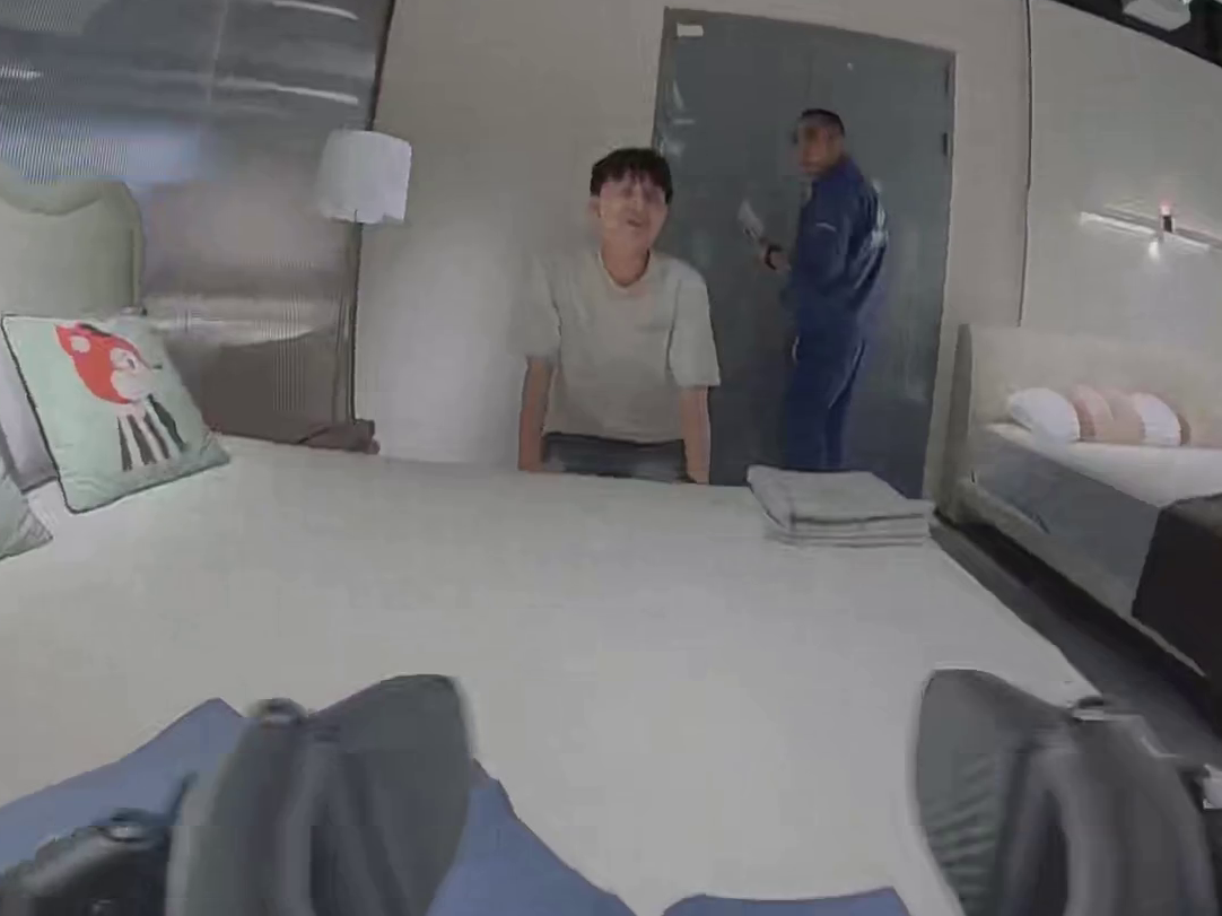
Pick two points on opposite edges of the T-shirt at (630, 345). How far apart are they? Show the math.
True span ≈ 47.0 cm
Opposite edges: (517, 333), (716, 355)
Span in pixels = sqrt((716 - 517)^2 + (355 - 333)^2) = 200 px
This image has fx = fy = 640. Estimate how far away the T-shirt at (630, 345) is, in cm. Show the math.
Depth = focal length * true span / span in pixels = 640 * 47.0 / 200 = 150.4 cm
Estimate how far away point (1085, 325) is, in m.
2.95
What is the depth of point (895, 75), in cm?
277.6
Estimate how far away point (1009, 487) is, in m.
2.38
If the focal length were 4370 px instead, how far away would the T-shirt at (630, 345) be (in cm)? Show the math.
Depth = focal length * true span / span in pixels = 4370 * 47.0 / 200 = 1027.0 cm
